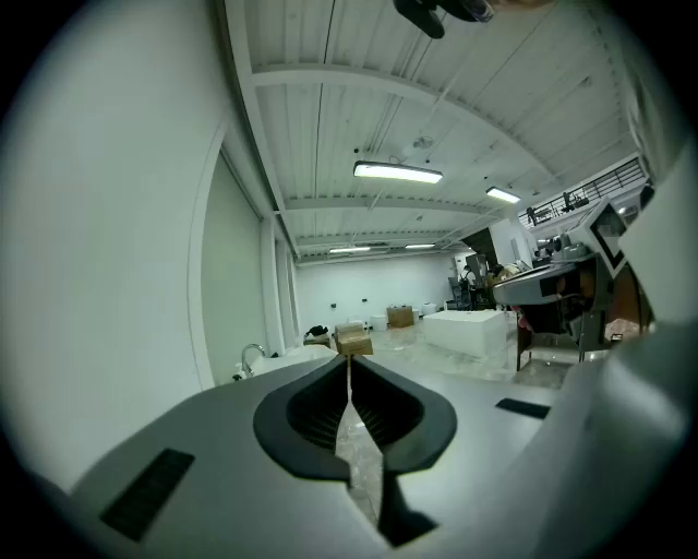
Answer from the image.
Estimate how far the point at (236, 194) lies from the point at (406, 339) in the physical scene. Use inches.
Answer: 174.0 inches
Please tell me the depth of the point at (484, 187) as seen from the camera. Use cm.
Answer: 252.6 centimeters
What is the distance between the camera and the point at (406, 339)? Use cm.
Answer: 398.0 centimeters
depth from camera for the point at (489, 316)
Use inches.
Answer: 89.1 inches
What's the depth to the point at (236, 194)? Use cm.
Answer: 134.2 centimeters
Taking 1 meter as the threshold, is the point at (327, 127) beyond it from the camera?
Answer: Yes
